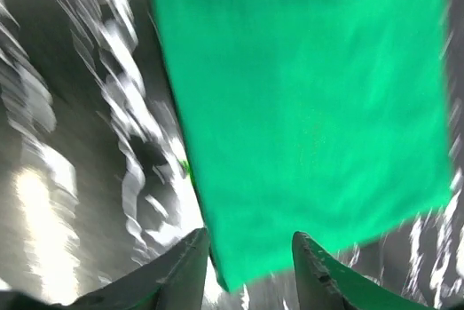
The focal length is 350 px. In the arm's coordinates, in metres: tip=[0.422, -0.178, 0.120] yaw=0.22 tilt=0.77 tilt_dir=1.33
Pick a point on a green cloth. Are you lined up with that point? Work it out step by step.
Green cloth: at (308, 82)
Spot straight below the gripper: (197, 200)
Gap right in the image ≈ 0.075 m
Gap up in the image ≈ 0.080 m
Image right, in the arm's axes = (cos(yaw), sin(yaw)) = (cos(0.22), sin(0.22)) = (0.976, 0.218)
Image up, in the arm's axes = (-sin(yaw), cos(yaw)) = (-0.218, 0.976)
Move = gap right × image right + gap up × image up = 0.075 × (0.976, 0.218) + 0.080 × (-0.218, 0.976) = (0.056, 0.094) m
Goal = tip + move = (0.422, -0.178) + (0.056, 0.094) = (0.478, -0.084) m
Distance to move = √(0.056² + 0.094²) = 0.109 m
Lined up (within 0.02 m)? 0.109 ≥ 0.02, so no
